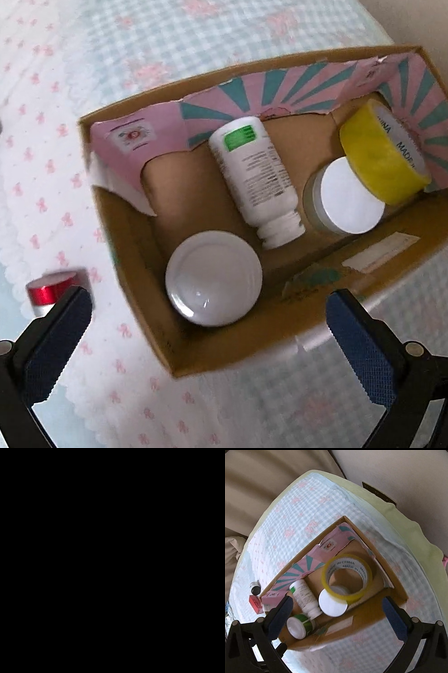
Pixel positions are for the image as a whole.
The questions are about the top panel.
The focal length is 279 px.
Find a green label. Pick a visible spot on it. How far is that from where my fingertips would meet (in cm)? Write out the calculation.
Where the fingertips would meet: at (209, 284), depth ~ 13.1 cm
Green label: at (240, 137), depth ~ 21.0 cm
Ahead = object depth - fingertip depth = 21.0 - 13.1 = 7.9 cm
Right of the fingertips ~ 2.4 cm
Down from the fingertips ~ -9.3 cm
Distance = sqrt(ahead**2 + right**2 + down**2) = sqrt(7.9**2 + 2.4**2 + (-9.3)**2) = 12.4 cm
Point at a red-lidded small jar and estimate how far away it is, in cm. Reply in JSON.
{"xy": [51, 293], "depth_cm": 19.6}
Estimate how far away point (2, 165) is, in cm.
24.6
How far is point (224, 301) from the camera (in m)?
0.185
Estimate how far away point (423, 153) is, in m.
0.231
